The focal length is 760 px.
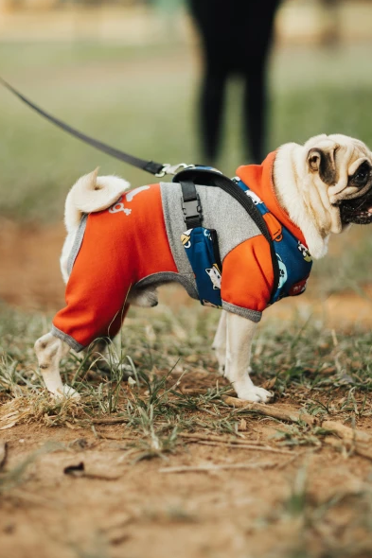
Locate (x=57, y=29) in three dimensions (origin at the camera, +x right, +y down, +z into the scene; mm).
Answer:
(-4840, -9384, 28777)

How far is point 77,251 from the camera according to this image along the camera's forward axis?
2.67 metres

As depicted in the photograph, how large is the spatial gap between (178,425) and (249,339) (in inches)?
16.2

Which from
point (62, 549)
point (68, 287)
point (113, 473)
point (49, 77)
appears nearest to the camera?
point (62, 549)

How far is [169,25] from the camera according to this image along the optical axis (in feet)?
83.0

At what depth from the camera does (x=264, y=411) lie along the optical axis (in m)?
2.67

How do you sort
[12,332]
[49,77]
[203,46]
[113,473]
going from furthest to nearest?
[49,77] > [203,46] > [12,332] > [113,473]

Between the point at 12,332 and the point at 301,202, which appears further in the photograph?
the point at 12,332

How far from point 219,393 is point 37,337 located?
106 centimetres

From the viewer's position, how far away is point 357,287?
3991 millimetres

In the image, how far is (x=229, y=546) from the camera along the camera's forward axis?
1855 millimetres

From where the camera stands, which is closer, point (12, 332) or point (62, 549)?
point (62, 549)

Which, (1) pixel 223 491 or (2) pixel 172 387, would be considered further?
(2) pixel 172 387

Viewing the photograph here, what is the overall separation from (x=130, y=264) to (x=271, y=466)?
33.7 inches

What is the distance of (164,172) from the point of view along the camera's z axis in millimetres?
2882

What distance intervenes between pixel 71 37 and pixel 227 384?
2474 centimetres

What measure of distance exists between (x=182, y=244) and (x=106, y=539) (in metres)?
1.10

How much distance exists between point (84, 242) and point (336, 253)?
272 cm

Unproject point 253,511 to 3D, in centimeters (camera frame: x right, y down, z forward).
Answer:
(18, 61, 200)

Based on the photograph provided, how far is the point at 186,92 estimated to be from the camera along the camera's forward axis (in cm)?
1322

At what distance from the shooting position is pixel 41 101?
12142 millimetres

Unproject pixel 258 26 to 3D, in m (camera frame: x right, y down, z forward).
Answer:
(0.54, -1.87, 5.61)

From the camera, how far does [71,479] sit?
2225 mm
